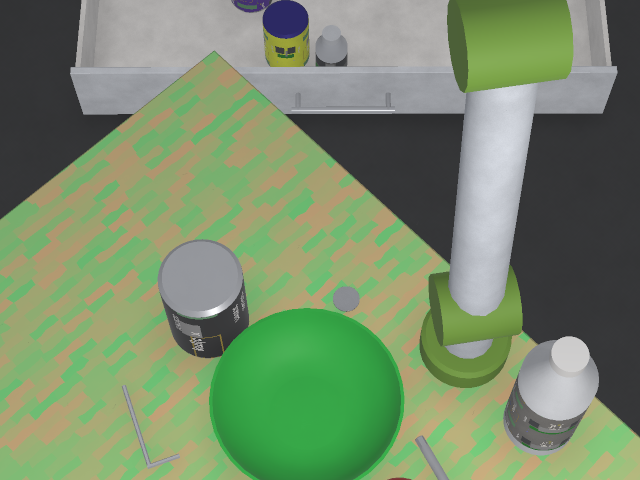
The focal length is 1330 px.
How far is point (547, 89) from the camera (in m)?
2.10
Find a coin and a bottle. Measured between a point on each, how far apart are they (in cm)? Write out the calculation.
Coin: pixel (346, 298), depth ≈ 125.4 cm
Bottle: pixel (550, 395), depth ≈ 107.2 cm
Gap in the image plane ≈ 17.6 cm
Depth gap = 125.4 - 107.2 = 18.2 cm
Total distance = √(gap in the image plane² + depth gap²) = √(17.6² + 18.2²) = 25.3 cm
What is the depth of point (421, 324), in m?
1.25
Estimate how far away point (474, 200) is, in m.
0.98
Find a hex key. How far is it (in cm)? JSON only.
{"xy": [140, 435], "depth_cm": 119.7}
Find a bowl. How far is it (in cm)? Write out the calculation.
Position in the image: (306, 398)
Edge pixels: (210, 394), (403, 394)
Apparent size = 403 - 210 = 193 px
Physical size ≈ 17.1 cm
Depth = focal length · physical size / apparent size = 1330 · 17.1 / 193 = 117.8 cm
